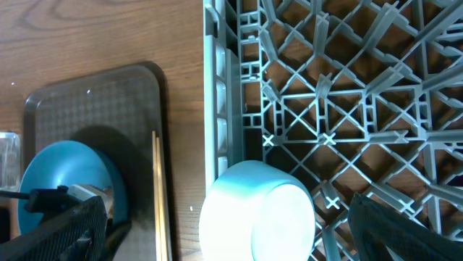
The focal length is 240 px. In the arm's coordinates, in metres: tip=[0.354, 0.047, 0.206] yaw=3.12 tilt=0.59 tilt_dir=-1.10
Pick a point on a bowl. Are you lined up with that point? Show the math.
Bowl: at (257, 217)
Where the gripper would land: (270, 180)
Error right in the image ≈ -0.007 m
Error up in the image ≈ -0.027 m
Image right, in the arm's axes = (cos(yaw), sin(yaw)) = (cos(3.12), sin(3.12)) = (-1.000, 0.022)
Image up, in the arm's axes = (-sin(yaw), cos(yaw)) = (-0.022, -1.000)
Move = error right × image right + error up × image up = -0.007 × (-1.000, 0.022) + (-0.027) × (-0.022, -1.000) = (0.008, 0.027) m
New position = tip + move = (0.354, 0.047) + (0.008, 0.027) = (0.362, 0.074) m
Length of the move = √(0.008² + 0.027²) = 0.028 m
Lined up (within 0.02 m)? 0.028 ≥ 0.02, so no
